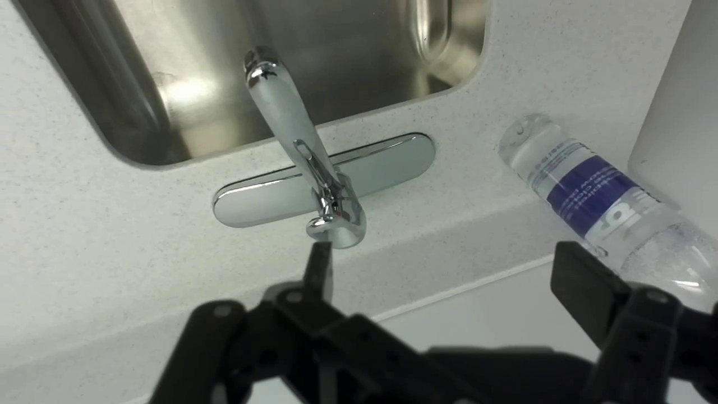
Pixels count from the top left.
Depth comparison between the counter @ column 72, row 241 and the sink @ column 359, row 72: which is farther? the sink
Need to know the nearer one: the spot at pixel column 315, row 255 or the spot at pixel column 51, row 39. the spot at pixel column 315, row 255
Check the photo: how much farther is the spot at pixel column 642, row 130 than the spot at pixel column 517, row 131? approximately 8.0cm
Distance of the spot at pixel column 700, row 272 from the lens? approximately 34.4cm
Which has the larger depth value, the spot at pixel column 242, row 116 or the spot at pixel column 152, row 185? the spot at pixel column 242, row 116
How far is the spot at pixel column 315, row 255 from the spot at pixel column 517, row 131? approximately 42.4cm
